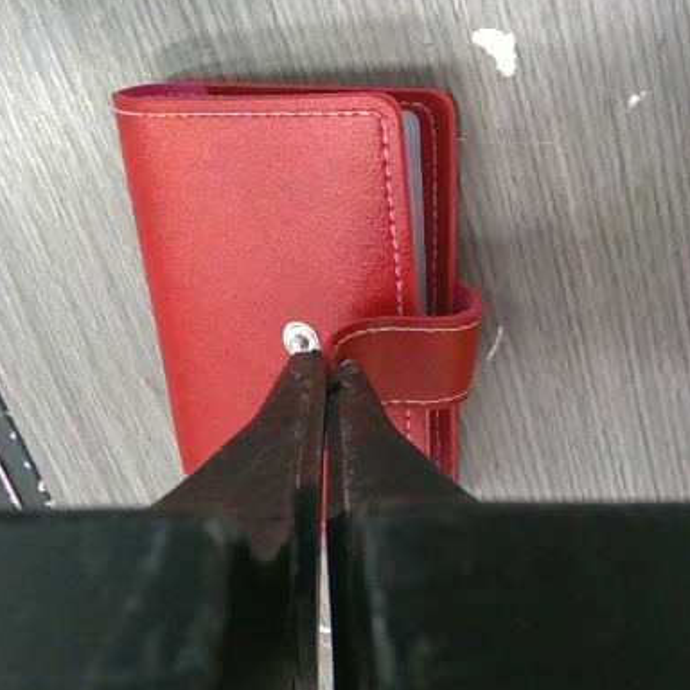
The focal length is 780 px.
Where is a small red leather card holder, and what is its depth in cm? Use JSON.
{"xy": [291, 178], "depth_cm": 15.0}
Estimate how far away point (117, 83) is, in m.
0.19
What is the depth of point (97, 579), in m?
0.03
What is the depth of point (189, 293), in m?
0.17
